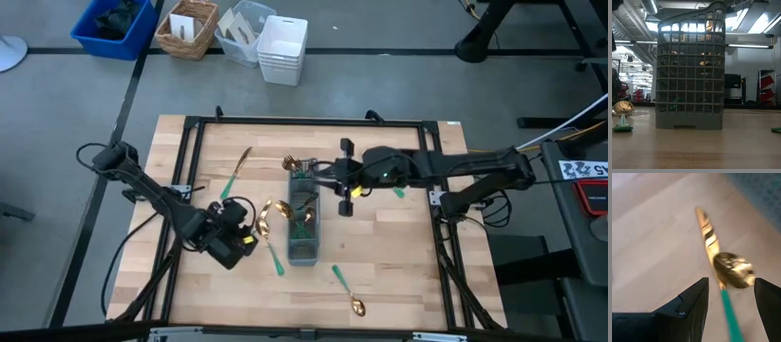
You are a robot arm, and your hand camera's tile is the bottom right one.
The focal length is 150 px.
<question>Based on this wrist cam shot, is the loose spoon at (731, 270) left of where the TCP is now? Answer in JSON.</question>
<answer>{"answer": false}</answer>
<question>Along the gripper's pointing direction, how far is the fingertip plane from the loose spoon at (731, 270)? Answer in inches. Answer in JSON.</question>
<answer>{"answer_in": 3.4}</answer>
